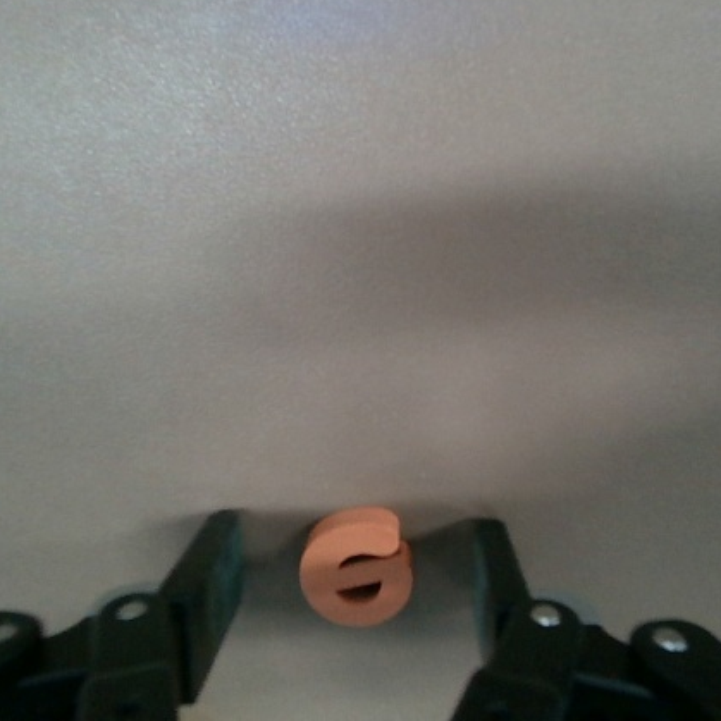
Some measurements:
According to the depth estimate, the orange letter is 15 cm from the camera.
